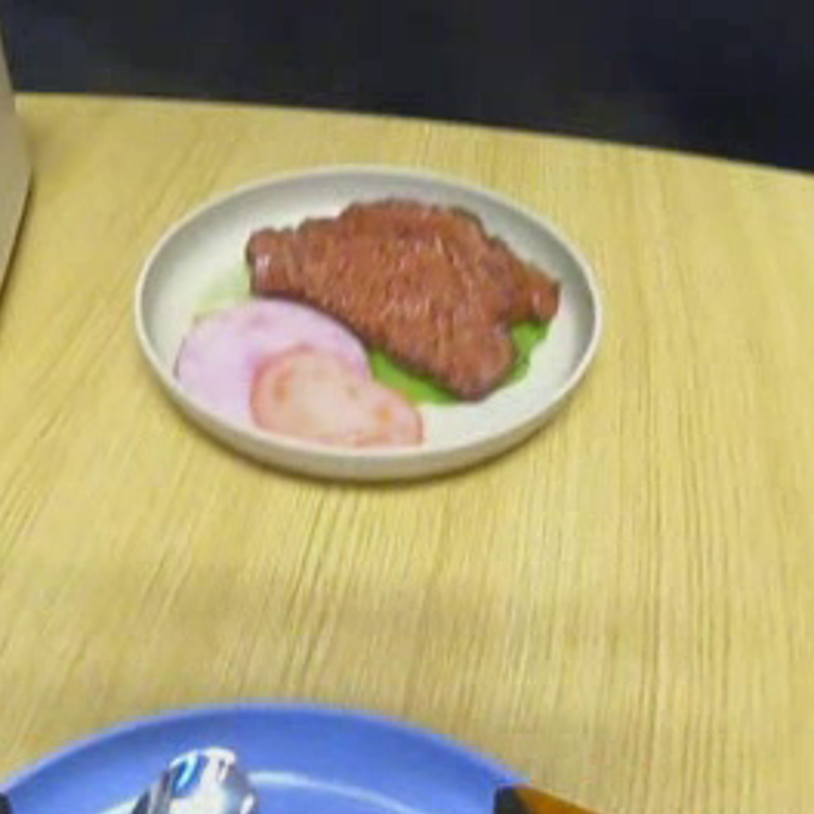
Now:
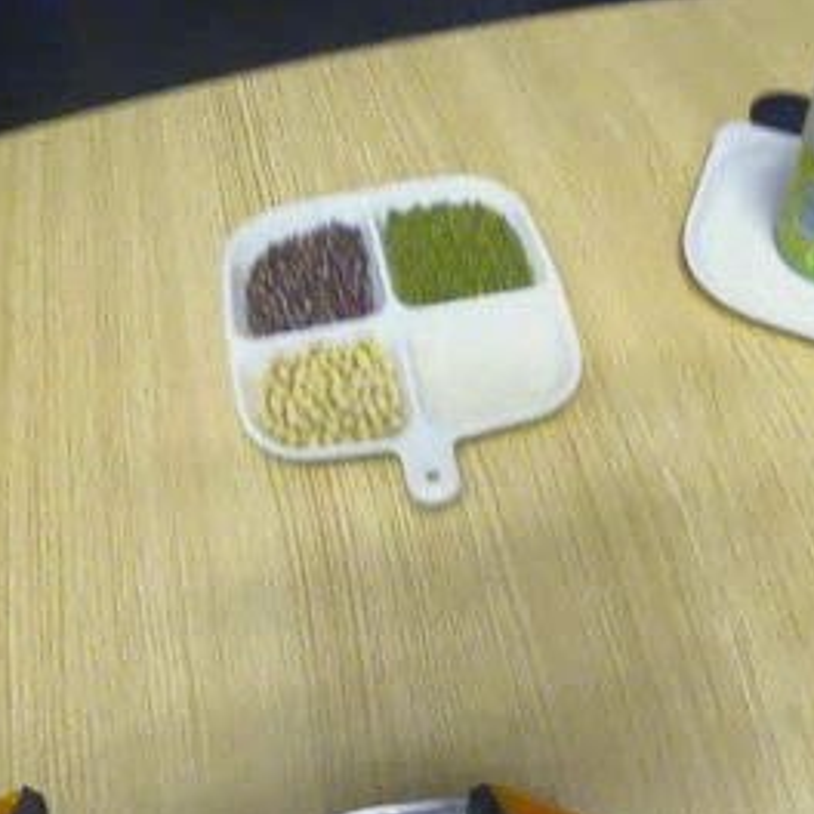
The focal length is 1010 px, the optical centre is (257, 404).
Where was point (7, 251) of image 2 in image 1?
[632, 247]
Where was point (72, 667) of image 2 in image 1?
[736, 695]
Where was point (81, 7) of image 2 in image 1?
[713, 57]
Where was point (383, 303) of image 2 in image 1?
out of view
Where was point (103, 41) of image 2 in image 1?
[711, 99]
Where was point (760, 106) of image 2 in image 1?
out of view
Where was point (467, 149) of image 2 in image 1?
out of view
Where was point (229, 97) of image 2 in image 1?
out of view
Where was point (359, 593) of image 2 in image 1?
out of view
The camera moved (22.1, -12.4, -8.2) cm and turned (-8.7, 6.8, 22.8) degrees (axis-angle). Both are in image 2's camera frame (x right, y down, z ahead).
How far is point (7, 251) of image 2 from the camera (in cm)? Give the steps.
Match in image 1: (632, 247)
Lens distortion: too large to triangulate
Estimated depth ≈ 57.1 cm
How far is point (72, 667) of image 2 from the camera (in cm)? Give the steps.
Match in image 1: (736, 695)
Lens distortion: too large to triangulate
Estimated depth ≈ 40.3 cm
